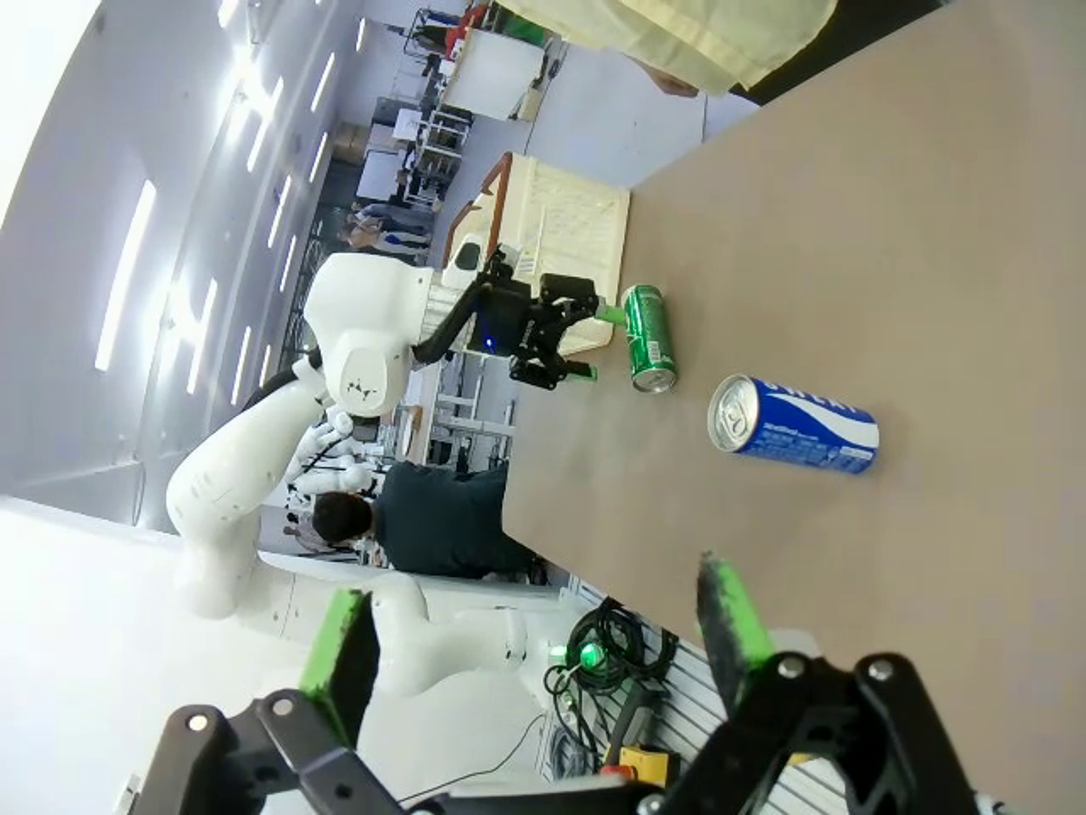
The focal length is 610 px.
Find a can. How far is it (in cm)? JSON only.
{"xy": [764, 420], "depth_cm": 37.8}
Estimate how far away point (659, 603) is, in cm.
65.9
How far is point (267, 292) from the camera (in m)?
4.71
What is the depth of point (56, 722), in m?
1.10
